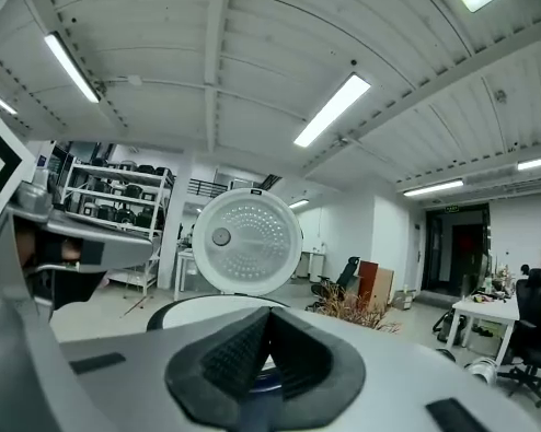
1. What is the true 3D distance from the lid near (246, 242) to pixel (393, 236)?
approximately 3.81 metres
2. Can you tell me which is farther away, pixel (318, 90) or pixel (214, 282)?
pixel (318, 90)
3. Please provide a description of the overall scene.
The photo shows a wide-angle view of a large indoor workspace with a pale ceiling and bright strip lights. An open appliance with a round, perforated inner cover stands in front of the dark gripper, and shelves holding dark objects are visible on the left. A desk and an office chair are on the right, and a dark doorway lies in the background.
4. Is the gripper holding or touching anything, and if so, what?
The dark gripper jaws do not clearly appear to be holding anything, although the area between and beneath them is partly hidden.
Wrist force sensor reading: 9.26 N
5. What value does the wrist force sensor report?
The wrist force sensor reports 9.26 N.
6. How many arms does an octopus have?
Eight arms.
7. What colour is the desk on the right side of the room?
The desk on the right side of the room is white.
